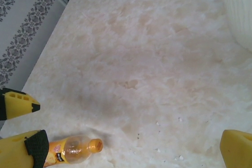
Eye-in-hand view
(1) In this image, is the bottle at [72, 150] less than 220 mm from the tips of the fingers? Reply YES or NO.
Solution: NO
